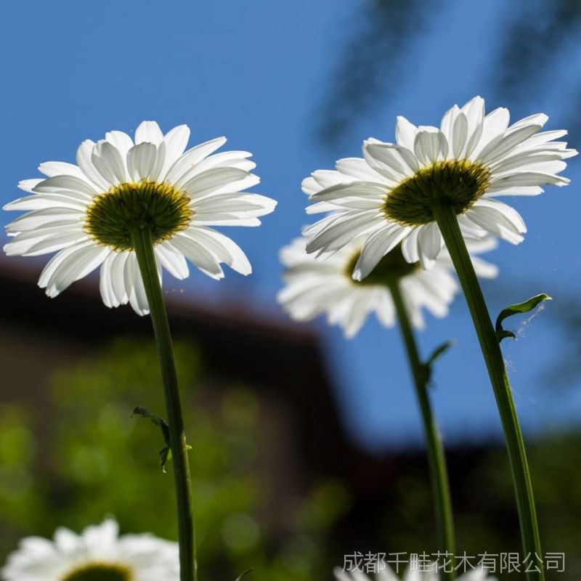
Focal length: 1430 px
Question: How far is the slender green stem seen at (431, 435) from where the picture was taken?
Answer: 15.1 in.

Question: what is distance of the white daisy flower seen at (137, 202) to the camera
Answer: 14.8 in.

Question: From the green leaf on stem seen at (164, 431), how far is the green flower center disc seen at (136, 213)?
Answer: 2.8 in.

